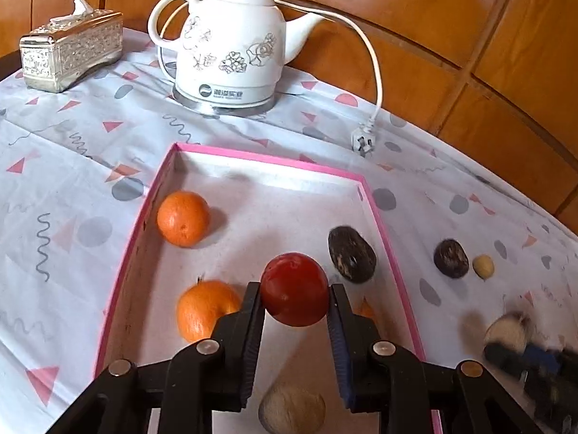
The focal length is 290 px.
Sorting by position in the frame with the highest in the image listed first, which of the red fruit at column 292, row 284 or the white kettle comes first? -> the white kettle
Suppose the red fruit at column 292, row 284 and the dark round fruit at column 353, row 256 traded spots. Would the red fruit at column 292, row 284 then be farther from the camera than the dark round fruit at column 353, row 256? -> yes
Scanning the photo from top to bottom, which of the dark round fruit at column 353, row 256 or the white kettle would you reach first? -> the white kettle
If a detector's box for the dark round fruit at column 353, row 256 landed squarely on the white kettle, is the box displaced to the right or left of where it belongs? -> left
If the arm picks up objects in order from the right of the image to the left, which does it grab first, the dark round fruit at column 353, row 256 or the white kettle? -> the dark round fruit
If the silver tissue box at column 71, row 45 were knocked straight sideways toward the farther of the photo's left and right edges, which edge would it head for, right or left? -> right
